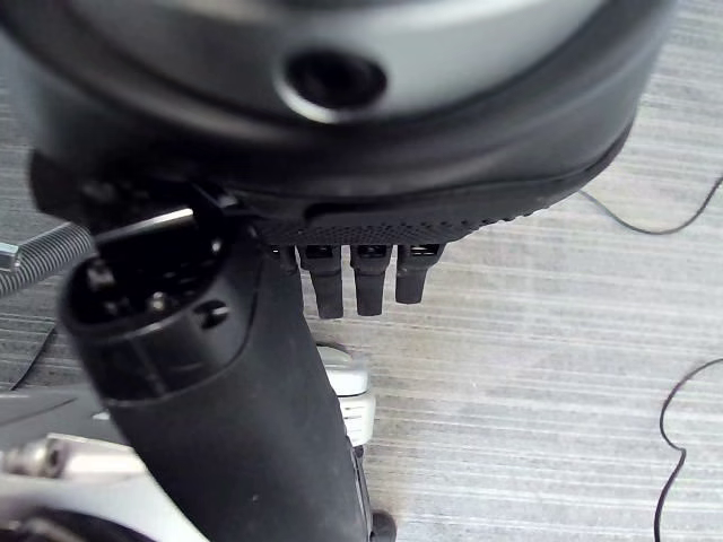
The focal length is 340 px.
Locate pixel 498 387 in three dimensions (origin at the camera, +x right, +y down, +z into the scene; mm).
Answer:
(273, 206, 674)

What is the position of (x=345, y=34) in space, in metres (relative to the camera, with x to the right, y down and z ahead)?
(-0.002, -0.030, 0.042)

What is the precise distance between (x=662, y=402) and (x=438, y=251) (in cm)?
84.4

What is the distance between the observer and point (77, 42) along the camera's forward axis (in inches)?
1.47

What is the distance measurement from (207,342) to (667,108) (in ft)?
3.315

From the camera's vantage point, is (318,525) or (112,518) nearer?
(318,525)

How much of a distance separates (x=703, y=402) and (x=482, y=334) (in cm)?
46.1

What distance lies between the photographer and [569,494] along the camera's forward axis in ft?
2.202

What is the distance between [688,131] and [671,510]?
2.557 feet

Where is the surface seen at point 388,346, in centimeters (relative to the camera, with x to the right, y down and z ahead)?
(5.6, 12.5, 67.7)

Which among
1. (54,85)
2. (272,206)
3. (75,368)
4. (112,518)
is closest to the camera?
(54,85)

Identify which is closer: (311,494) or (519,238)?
(311,494)

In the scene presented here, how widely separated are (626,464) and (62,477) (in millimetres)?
883

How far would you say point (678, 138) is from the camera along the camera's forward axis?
715mm

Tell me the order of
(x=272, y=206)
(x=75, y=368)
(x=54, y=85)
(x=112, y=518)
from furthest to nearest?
(x=75, y=368)
(x=112, y=518)
(x=272, y=206)
(x=54, y=85)

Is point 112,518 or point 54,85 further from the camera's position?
point 112,518

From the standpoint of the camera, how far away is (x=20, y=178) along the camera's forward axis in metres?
0.672

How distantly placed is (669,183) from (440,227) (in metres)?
0.912

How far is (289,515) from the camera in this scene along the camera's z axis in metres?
0.063

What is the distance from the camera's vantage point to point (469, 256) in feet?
2.234

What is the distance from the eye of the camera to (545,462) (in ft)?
2.203

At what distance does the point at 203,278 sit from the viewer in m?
0.051

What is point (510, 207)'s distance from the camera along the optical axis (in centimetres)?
6.2
